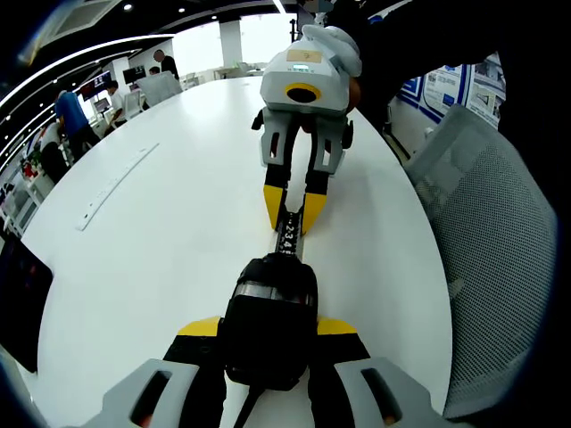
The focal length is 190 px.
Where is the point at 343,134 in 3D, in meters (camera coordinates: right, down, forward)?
(0.069, -0.092, 0.166)

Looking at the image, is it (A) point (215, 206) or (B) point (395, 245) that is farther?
(A) point (215, 206)

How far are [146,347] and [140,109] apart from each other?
337.3 centimetres

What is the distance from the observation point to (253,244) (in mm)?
199

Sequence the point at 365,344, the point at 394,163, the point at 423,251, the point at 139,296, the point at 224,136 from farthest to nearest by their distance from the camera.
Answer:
the point at 224,136 > the point at 394,163 > the point at 423,251 > the point at 139,296 > the point at 365,344

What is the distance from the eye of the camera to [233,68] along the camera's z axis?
11.108ft

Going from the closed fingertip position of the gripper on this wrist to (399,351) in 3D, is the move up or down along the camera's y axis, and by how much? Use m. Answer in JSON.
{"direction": "down", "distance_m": 0.060}

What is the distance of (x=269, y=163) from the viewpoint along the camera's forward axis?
0.608 feet

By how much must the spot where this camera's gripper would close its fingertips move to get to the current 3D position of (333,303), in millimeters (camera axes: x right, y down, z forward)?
(50, 12, 42)

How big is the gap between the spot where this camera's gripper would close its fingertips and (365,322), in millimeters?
90

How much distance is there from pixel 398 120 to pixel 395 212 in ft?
7.895

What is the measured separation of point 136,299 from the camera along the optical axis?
0.154 meters

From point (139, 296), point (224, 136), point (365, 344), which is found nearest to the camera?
point (365, 344)

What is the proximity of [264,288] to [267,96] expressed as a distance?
13.7cm

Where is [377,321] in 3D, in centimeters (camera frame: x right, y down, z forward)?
(9.7, 8.9, 14.2)

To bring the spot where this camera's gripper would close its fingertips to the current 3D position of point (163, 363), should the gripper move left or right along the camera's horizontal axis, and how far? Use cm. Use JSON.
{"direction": "left", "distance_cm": 4.8}

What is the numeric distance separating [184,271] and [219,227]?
0.066 metres

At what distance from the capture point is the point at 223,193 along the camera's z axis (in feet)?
0.825

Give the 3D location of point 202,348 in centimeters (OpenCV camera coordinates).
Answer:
(-3.3, 5.6, 6.9)

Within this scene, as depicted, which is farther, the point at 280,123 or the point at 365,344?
the point at 280,123

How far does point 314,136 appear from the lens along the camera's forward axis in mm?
176

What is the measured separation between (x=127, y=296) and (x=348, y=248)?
254 millimetres

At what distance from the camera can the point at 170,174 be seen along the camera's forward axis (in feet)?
0.960

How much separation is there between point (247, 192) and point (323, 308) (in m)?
0.174

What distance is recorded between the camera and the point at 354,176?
0.908 ft

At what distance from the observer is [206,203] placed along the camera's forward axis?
240mm

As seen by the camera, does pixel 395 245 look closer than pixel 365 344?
No
